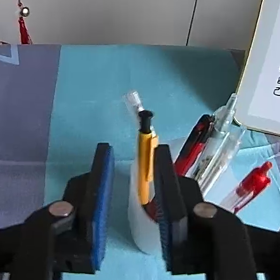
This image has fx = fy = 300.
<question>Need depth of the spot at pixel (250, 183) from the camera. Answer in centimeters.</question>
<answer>15.9 centimeters</answer>
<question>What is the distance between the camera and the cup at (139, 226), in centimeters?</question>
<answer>22.4 centimeters</answer>
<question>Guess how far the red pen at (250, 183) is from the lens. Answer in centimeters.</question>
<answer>15.9 centimeters</answer>
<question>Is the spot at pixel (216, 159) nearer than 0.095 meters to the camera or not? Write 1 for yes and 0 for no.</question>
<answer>0</answer>
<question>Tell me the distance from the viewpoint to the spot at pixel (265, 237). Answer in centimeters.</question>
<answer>7.4 centimeters</answer>
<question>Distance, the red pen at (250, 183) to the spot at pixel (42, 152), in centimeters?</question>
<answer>21.9 centimeters</answer>
